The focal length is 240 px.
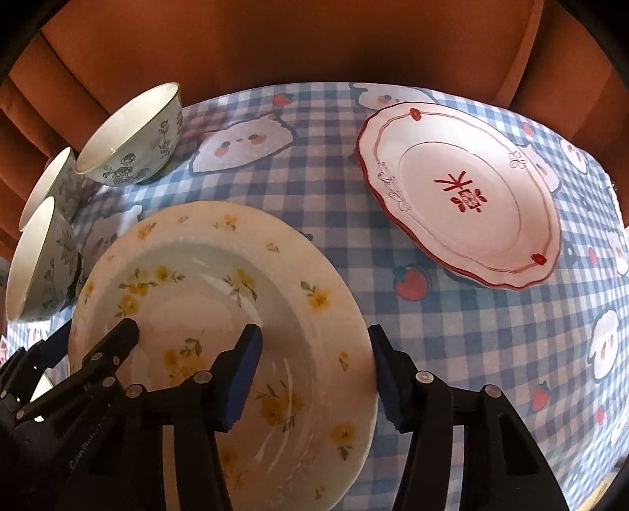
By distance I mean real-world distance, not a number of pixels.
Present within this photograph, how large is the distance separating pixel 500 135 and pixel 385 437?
0.26 metres

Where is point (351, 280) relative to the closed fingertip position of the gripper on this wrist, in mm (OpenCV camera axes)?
(22, -30, 13)

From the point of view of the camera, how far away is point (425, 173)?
6.39 inches

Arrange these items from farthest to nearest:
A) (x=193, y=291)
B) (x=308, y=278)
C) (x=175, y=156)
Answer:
1. (x=175, y=156)
2. (x=193, y=291)
3. (x=308, y=278)

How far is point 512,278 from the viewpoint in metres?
0.10

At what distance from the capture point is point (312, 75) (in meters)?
0.22

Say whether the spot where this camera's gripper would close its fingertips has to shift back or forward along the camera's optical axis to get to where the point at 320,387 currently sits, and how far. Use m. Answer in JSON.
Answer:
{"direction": "back", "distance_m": 0.038}

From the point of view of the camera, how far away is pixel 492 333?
0.12 meters

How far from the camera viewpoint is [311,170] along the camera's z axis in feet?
0.58

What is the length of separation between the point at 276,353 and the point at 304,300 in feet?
0.11

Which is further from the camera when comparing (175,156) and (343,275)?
(175,156)

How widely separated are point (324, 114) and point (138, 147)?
0.570 ft

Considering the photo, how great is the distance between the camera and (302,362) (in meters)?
0.10

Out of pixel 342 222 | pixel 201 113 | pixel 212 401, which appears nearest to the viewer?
pixel 212 401

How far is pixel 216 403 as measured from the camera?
0.06 meters

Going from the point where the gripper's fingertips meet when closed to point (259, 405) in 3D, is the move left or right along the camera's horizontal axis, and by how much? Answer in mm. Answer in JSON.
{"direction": "left", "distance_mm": 29}

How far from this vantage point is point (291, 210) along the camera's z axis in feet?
0.54

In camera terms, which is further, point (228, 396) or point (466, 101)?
point (466, 101)

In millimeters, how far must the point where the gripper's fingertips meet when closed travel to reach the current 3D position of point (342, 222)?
76

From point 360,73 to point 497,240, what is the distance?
24.0 centimetres

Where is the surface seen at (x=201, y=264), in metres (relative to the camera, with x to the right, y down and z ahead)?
(-0.064, -0.003, 0.129)

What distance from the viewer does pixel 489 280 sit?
0.333ft

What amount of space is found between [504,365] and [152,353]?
0.752 feet

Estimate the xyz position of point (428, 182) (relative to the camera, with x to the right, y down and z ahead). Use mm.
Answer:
(87, -66, 160)

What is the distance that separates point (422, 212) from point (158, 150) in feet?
0.69

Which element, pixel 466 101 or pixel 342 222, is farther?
pixel 466 101

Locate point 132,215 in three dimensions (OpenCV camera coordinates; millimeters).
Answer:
(-171, -52, 179)
